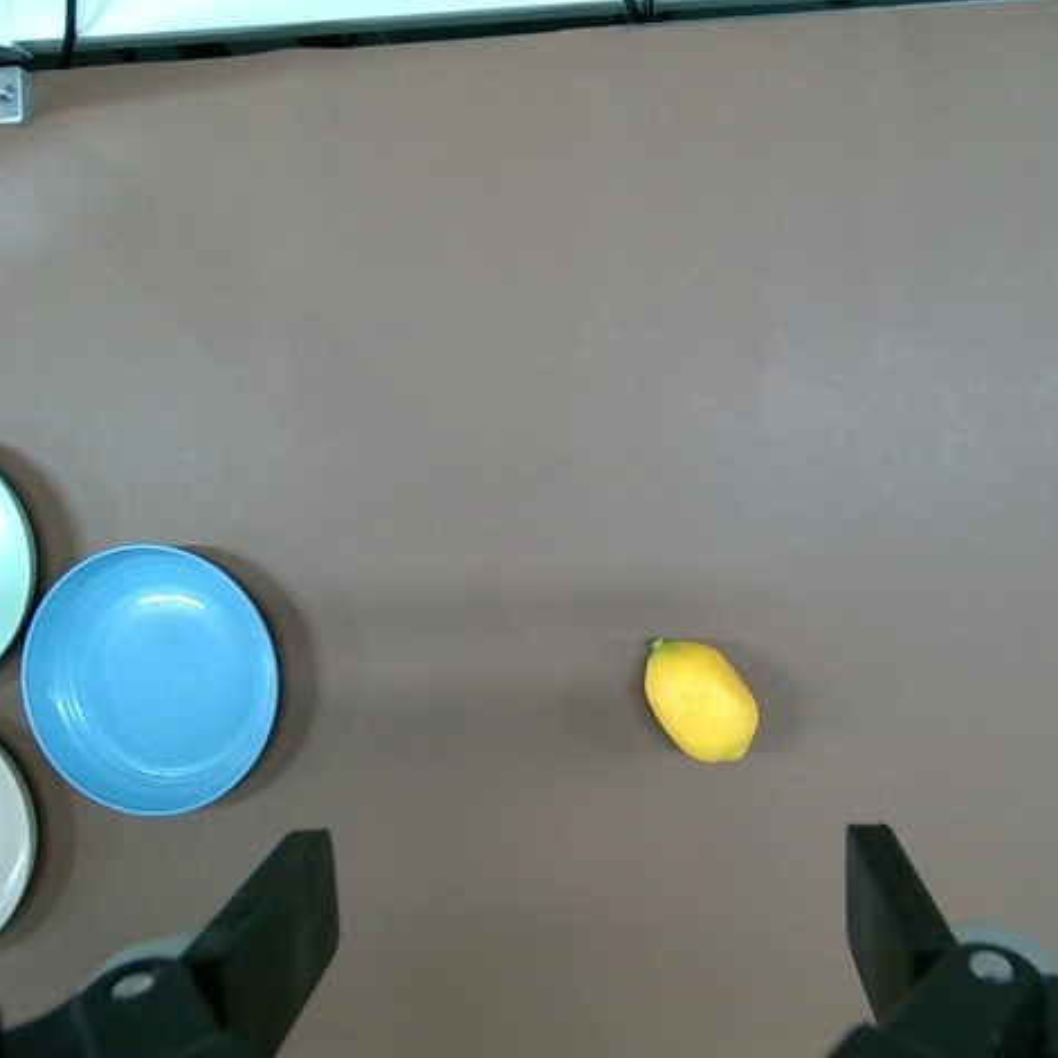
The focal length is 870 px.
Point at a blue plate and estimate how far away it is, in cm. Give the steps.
Location: (151, 679)
Opposite edges: (150, 546), (150, 816)
Apparent size = 816 - 546 = 270 px
Actual size: about 19.6 cm
Distance from the camera = focal length * actual size / apparent size = 870 * 19.6 / 270 = 63.2 cm
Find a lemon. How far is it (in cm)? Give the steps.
Location: (701, 701)
Opposite edges: (660, 640), (738, 758)
Apparent size = sqrt((738 - 660)^2 + (758 - 640)^2) = 141 px
Actual size: about 9.1 cm
Distance from the camera = focal length * actual size / apparent size = 870 * 9.1 / 141 = 56.1 cm
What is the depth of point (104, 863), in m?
0.657
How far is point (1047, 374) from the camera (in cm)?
57.4
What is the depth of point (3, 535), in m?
0.645
